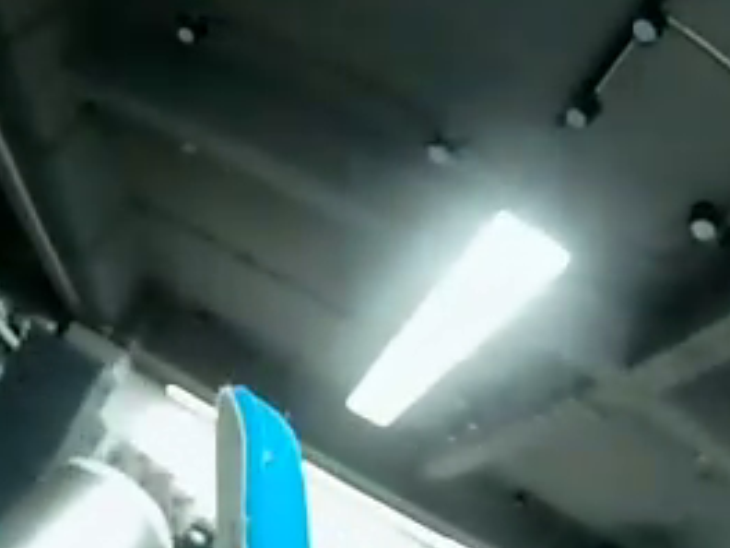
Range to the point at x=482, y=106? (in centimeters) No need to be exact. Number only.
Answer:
227
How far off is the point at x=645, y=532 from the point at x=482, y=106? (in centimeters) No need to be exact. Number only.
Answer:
375
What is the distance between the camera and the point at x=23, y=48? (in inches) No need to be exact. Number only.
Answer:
97
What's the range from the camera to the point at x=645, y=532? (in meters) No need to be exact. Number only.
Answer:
4.09
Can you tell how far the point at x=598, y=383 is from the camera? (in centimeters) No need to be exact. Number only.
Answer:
288
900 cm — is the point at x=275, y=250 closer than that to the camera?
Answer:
yes
